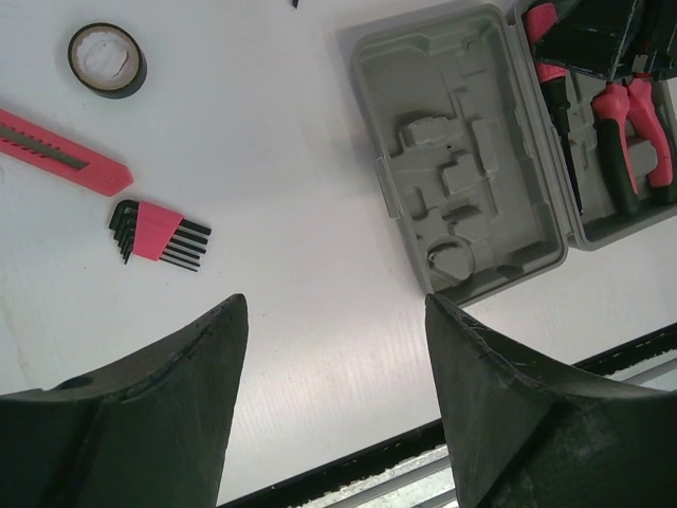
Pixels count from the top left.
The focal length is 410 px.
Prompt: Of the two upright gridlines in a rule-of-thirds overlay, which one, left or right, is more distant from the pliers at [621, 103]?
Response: left

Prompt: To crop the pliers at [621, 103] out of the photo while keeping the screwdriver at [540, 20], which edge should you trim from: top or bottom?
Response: bottom

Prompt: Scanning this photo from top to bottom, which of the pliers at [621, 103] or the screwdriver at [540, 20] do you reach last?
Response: the pliers

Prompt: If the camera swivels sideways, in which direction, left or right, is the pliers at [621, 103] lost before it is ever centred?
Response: left

